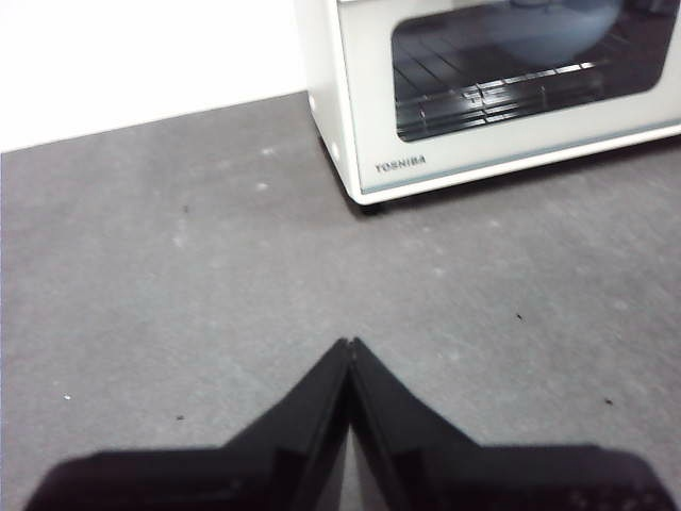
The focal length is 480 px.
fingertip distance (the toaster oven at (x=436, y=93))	28.0 cm
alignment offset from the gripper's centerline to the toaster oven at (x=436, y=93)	right 6.6 cm and up 5.9 cm
